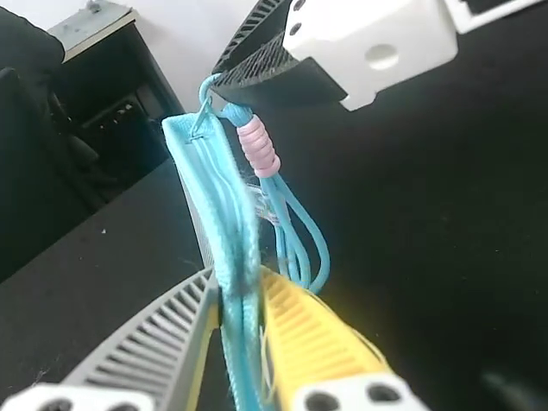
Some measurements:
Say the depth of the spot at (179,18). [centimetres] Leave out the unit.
150
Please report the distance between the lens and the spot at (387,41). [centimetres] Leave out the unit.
11
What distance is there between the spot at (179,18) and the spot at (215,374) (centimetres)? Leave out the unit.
150
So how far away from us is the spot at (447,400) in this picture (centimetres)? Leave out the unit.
26
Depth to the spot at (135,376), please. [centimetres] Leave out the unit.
8
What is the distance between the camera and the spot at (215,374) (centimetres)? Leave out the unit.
32
